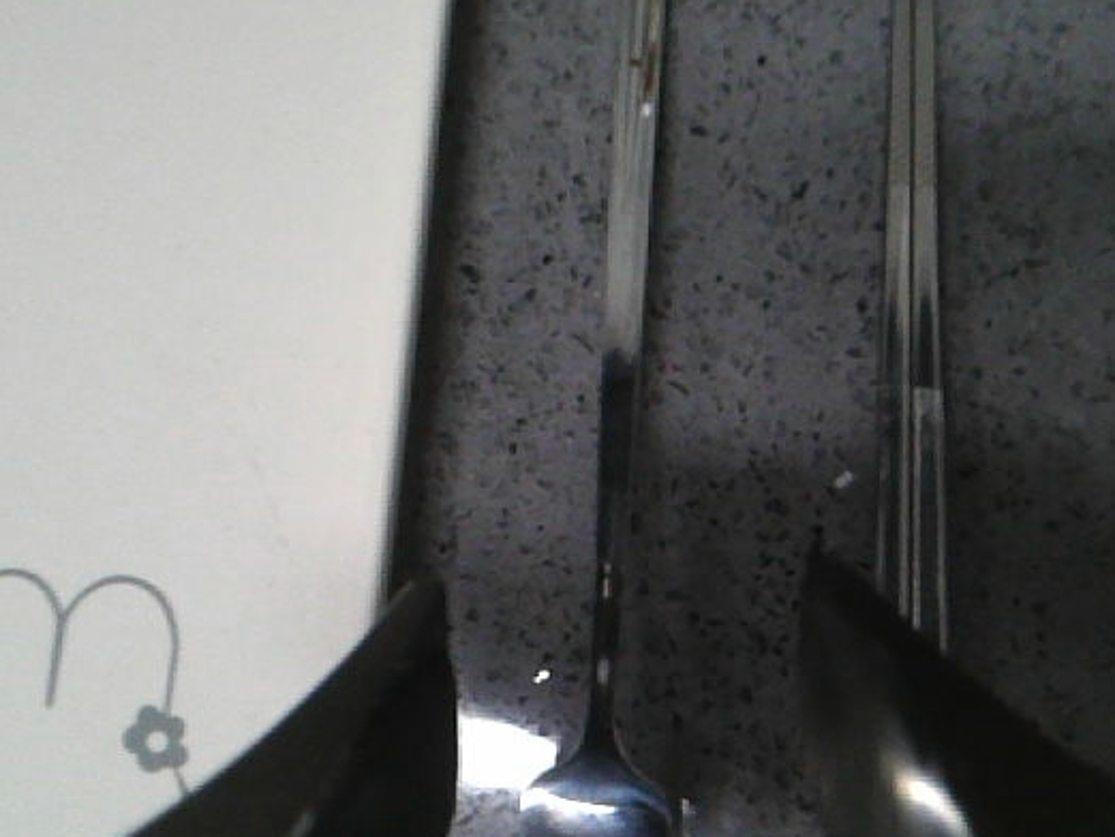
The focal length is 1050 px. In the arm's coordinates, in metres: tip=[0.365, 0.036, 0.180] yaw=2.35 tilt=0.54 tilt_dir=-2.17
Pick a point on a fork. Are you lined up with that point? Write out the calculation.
Fork: at (598, 823)
Spot straight below the gripper: (676, 612)
Error right in the picture ≈ -0.013 m
Error up in the picture ≈ -0.031 m
Picture right, in the arm's axes = (cos(yaw), sin(yaw)) = (cos(2.35), sin(2.35)) = (-0.703, 0.711)
Picture up, in the arm's axes = (-sin(yaw), cos(yaw)) = (-0.711, -0.703)
Move = error right × picture right + error up × picture up = -0.013 × (-0.703, 0.711) + (-0.031) × (-0.711, -0.703) = (0.031, 0.013) m
Goal = tip + move = (0.365, 0.036) + (0.031, 0.013) = (0.396, 0.049) m
Length of the move = √(0.031² + 0.013²) = 0.034 m
Lined up (within 0.02 m)? 0.034 ≥ 0.02, so no
